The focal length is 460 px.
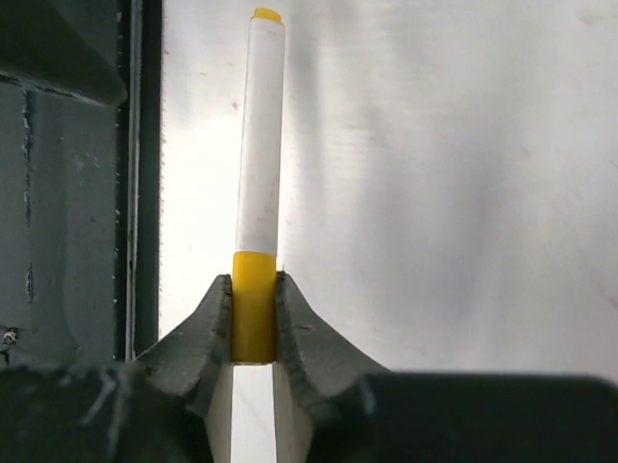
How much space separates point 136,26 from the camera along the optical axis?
231 millimetres

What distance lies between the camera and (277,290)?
4.95 inches

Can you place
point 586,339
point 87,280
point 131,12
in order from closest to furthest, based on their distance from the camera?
point 586,339, point 131,12, point 87,280

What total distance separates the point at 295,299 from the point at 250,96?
0.228ft

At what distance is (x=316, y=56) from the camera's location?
0.214m

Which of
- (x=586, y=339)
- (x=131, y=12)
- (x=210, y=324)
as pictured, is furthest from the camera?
(x=131, y=12)

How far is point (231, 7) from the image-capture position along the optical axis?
0.218 m

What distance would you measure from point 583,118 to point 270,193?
0.462 feet

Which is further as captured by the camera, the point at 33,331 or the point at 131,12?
the point at 33,331

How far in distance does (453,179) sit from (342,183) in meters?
0.049

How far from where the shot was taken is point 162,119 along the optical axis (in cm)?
23.5

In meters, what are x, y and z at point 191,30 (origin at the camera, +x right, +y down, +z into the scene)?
(-0.059, -0.101, 0.224)

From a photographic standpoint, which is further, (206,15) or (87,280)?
(87,280)

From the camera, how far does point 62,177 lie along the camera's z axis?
9.98 inches

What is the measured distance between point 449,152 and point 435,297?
6.6 cm

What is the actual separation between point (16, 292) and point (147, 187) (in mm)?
119

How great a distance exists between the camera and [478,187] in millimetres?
209

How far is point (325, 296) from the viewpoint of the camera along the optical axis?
23.1 centimetres

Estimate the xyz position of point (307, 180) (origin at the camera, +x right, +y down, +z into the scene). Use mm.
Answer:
(-1, -25, 224)

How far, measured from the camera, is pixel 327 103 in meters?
0.216

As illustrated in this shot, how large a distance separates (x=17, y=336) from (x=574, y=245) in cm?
31.3

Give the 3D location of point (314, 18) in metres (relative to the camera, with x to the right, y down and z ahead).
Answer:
(0.002, -0.098, 0.212)

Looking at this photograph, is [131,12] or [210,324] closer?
[210,324]
